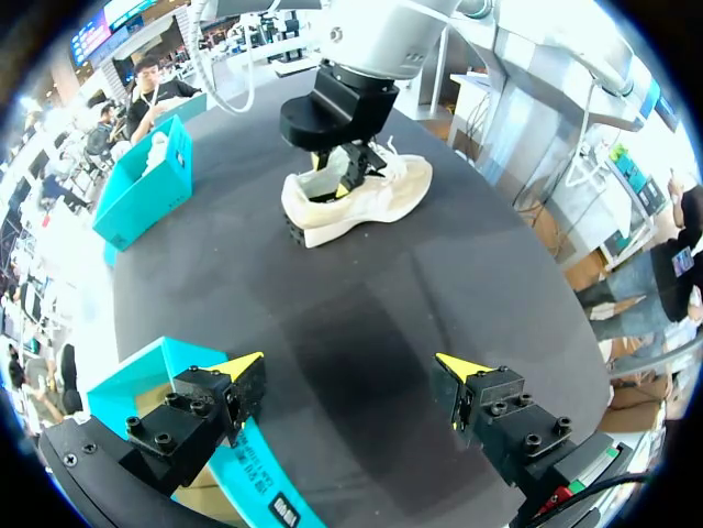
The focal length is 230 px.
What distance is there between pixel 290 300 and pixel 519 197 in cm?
88.9

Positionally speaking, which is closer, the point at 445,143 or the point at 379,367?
the point at 379,367

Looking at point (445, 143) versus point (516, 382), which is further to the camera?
point (445, 143)

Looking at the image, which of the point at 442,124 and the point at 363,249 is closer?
the point at 363,249

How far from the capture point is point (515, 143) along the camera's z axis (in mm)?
516

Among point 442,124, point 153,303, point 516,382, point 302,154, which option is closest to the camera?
point 516,382

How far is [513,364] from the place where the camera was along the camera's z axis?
290 mm

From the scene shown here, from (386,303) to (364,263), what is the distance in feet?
0.245

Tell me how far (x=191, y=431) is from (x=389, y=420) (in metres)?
0.306

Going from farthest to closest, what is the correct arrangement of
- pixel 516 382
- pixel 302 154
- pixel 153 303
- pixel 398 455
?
pixel 302 154 > pixel 153 303 > pixel 398 455 > pixel 516 382

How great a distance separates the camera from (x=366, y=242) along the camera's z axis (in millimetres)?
393

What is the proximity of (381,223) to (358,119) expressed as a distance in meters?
0.231

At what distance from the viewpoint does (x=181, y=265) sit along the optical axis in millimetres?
394

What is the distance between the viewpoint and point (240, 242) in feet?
1.337

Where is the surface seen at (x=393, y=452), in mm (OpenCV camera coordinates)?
(63, 262, 253)

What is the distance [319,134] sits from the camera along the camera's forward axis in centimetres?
18.5

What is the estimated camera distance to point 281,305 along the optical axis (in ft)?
1.160

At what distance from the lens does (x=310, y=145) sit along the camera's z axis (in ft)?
0.641

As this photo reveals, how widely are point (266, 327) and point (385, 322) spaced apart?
0.183 m

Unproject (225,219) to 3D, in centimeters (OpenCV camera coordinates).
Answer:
(-26.2, -10.6, 43.5)

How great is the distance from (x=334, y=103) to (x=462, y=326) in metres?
0.345

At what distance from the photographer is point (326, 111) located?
19.1 centimetres

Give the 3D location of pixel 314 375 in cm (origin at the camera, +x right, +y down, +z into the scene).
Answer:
(-5.0, 15.2, 30.7)
